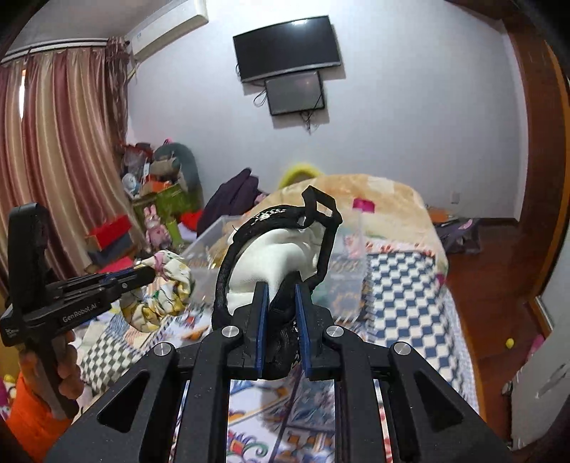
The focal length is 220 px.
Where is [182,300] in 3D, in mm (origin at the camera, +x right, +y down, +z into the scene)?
(-88, 58, 182)

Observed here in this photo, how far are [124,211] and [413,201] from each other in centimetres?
199.4

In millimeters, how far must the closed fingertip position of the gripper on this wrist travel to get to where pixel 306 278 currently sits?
20

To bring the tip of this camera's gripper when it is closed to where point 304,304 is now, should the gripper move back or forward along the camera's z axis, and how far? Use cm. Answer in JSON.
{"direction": "back", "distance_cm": 3.5}

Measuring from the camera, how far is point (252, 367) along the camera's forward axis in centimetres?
6.1

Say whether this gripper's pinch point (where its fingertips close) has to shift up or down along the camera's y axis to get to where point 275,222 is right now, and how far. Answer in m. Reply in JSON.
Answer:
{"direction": "up", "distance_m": 0.045}

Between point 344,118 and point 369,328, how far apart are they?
4.908 feet

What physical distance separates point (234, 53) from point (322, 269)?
1.85 metres

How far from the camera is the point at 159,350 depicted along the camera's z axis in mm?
61

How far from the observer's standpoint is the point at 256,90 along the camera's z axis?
1375mm

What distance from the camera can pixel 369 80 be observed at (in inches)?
44.85

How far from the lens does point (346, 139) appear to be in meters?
1.41

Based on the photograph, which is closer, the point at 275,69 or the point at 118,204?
the point at 275,69

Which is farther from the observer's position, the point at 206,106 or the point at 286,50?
the point at 206,106

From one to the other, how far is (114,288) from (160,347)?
0.401 ft

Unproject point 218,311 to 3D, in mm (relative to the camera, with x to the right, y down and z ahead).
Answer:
(-35, 43, 119)

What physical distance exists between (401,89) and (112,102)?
250.2 centimetres

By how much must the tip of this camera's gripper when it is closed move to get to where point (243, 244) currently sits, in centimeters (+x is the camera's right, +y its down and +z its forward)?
(-2.3, -3.1, 0.8)

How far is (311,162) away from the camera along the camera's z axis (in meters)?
1.56

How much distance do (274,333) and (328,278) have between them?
119 mm

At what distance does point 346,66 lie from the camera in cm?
113.2

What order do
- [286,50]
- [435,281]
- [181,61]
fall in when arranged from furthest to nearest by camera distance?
[181,61] > [286,50] > [435,281]

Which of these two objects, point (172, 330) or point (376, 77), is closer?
point (172, 330)

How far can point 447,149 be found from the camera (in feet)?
3.92

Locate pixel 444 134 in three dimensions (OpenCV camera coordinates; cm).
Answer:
(122.1, -75.5, 115.1)

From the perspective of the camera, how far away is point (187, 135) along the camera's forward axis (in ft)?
5.48

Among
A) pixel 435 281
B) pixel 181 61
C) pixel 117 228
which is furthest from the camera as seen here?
pixel 181 61
